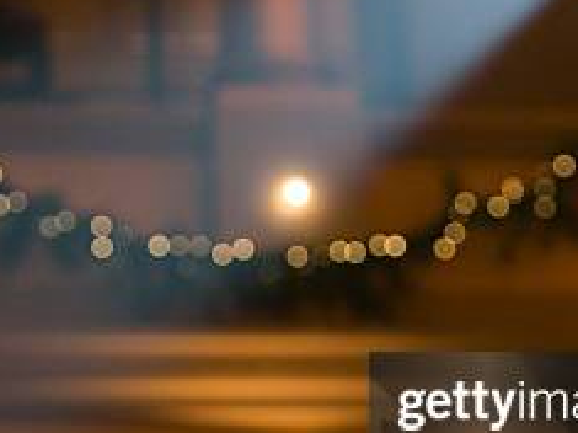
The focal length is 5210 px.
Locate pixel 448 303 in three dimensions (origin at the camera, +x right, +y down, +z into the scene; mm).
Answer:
(520, 284, 16973)

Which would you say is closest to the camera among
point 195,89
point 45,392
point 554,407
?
point 554,407

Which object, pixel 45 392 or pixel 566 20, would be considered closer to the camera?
pixel 45 392

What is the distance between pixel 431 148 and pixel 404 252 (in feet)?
2.42

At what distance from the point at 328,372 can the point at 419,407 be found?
2.57 metres

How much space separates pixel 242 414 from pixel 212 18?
493 centimetres

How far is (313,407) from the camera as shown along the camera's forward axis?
16215mm

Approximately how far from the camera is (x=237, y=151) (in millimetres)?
17253

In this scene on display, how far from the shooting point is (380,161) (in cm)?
1740

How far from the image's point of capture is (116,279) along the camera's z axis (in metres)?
16.5

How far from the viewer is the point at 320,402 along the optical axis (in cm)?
1622

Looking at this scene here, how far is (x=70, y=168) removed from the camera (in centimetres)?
1714

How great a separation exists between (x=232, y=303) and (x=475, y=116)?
4.33ft

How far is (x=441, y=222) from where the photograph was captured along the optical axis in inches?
665

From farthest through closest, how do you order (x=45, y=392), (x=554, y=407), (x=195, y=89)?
(x=195, y=89) > (x=45, y=392) > (x=554, y=407)

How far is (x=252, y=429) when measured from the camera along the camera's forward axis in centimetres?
1620

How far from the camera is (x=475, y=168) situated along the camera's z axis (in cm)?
1734

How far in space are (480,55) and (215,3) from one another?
4.69ft

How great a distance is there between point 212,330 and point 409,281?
2.66ft

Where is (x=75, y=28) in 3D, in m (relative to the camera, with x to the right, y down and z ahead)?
(-0.86, -0.75, 20.89)

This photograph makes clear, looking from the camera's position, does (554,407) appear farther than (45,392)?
No

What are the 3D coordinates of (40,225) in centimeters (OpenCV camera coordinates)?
(-79, 3, 1662)

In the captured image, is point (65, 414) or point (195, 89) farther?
point (195, 89)
